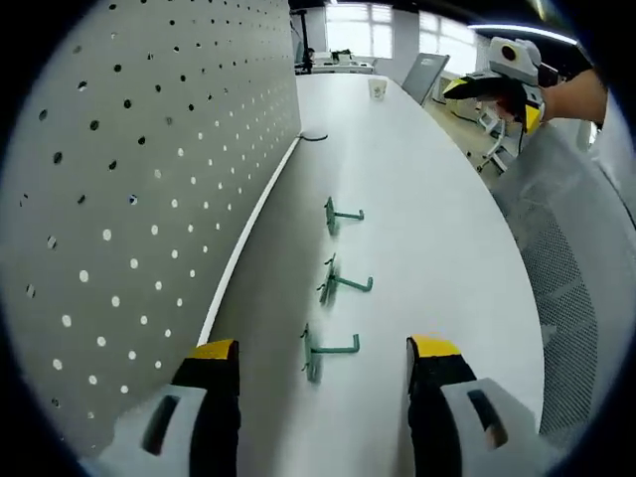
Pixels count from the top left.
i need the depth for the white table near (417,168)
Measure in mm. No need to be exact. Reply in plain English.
About 303 mm from the camera.
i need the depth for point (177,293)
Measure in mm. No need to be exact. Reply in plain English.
About 124 mm from the camera.
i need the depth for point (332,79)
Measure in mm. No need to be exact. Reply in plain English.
About 1015 mm from the camera.
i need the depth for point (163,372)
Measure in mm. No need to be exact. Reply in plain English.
About 97 mm from the camera.
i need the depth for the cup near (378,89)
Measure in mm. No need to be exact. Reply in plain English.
About 579 mm from the camera.
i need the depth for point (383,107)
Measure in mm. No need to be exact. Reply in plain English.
About 537 mm from the camera.
